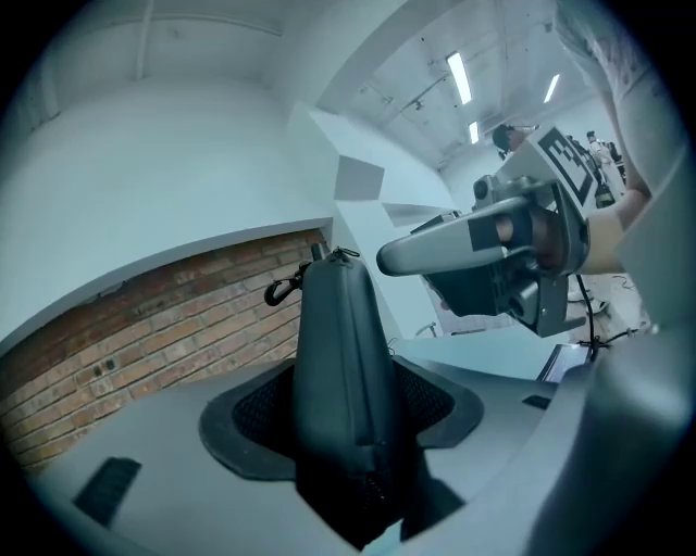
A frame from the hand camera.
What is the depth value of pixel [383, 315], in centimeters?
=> 86.4 centimeters
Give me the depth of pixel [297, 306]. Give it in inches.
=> 30.2 inches
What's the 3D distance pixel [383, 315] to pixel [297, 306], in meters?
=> 0.451 meters
